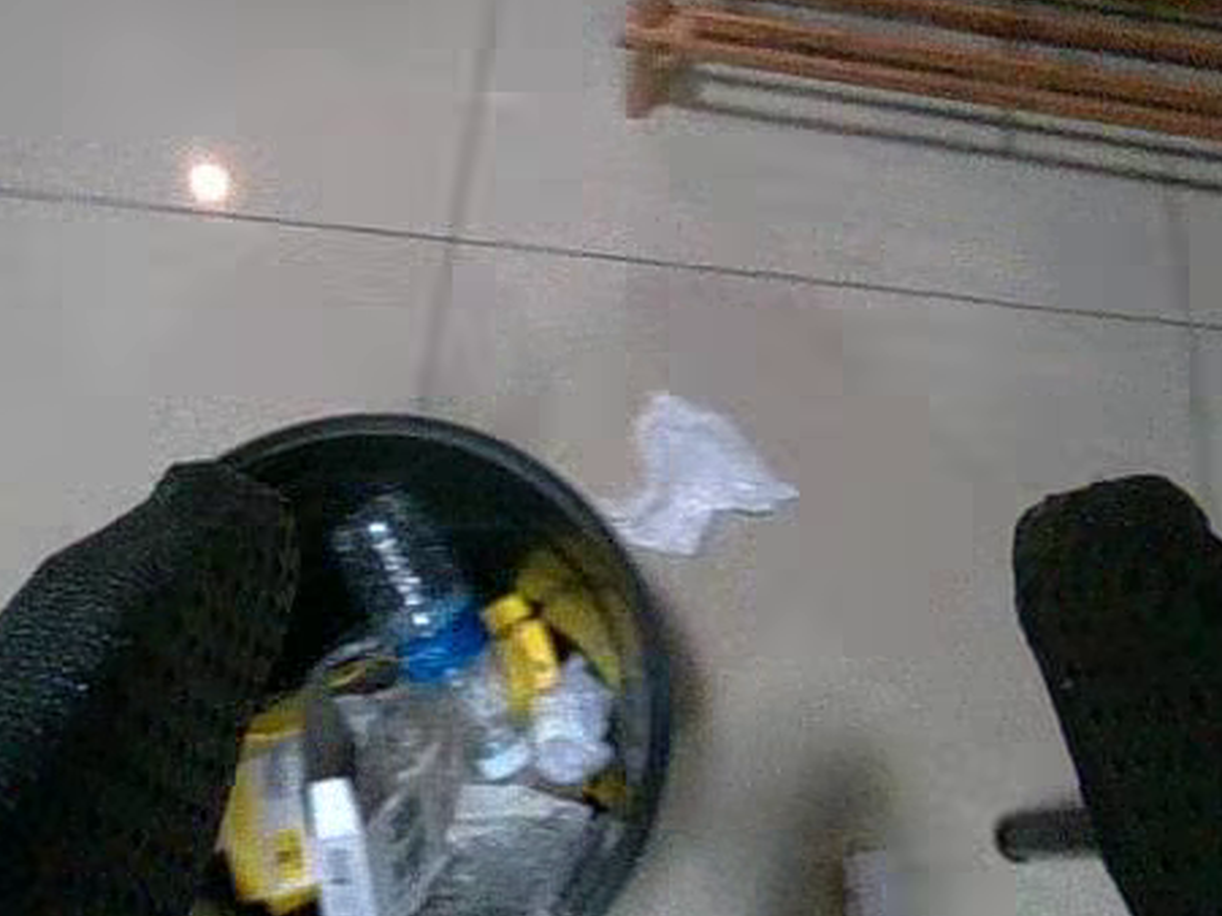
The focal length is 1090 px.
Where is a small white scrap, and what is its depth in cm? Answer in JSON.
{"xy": [705, 467], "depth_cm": 75.1}
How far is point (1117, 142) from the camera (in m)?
0.848
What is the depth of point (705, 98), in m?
0.870
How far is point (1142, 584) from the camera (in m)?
0.083
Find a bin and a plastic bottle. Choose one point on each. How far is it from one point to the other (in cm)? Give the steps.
Bin: at (508, 513), depth ≈ 54.1 cm
Plastic bottle: at (405, 575), depth ≈ 53.7 cm
Offset across the image ≈ 5.9 cm
Depth offset = 54.1 - 53.7 = 0.4 cm
Straight-line distance = sqrt(offset across the image^2 + depth offset^2) = sqrt(5.9^2 + 0.4^2) = 5.9 cm
